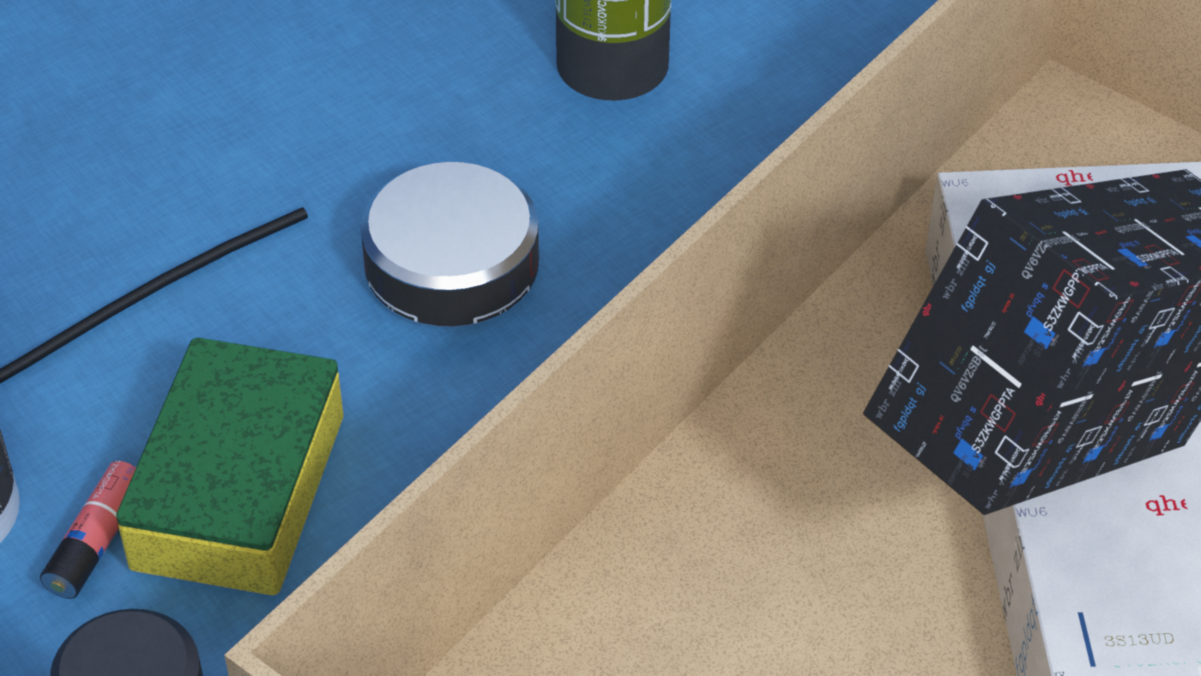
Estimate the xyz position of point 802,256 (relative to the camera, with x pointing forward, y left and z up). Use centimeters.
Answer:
(110.7, -9.5, 3.8)

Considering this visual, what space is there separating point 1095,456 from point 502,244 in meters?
0.32

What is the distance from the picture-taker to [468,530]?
0.96 m

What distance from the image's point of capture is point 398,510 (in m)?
0.91

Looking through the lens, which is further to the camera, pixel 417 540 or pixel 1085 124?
pixel 1085 124

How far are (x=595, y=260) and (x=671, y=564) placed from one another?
18.9 cm

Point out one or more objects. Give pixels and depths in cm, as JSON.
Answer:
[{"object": "sponge", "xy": [232, 466], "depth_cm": 102.2}, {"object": "can", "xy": [450, 244], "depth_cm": 111.7}]

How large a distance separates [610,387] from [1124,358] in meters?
0.23

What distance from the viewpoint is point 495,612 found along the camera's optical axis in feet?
3.33

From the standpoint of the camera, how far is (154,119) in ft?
4.01

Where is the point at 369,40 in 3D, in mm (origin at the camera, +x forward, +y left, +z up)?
(1265, 124, 159)

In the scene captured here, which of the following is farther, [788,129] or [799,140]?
[788,129]

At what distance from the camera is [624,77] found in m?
1.22

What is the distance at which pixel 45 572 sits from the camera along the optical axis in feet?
3.32

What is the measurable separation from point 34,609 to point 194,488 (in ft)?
0.29

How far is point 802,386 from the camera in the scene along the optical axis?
1101 millimetres

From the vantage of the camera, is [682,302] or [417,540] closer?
[417,540]

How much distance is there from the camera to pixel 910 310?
1.13 meters
